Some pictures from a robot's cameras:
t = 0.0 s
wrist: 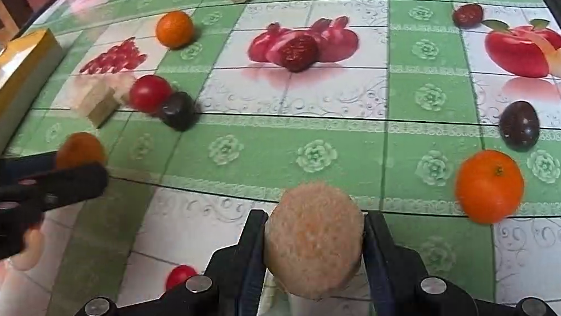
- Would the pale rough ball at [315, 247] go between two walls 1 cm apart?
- no
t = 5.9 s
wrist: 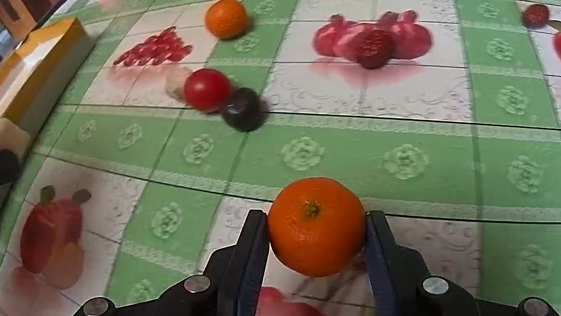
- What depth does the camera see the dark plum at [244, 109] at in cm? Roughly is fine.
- 20 cm
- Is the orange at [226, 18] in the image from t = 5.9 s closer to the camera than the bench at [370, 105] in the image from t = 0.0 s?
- no
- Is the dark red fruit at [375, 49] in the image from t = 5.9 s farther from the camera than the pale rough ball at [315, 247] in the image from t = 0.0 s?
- yes
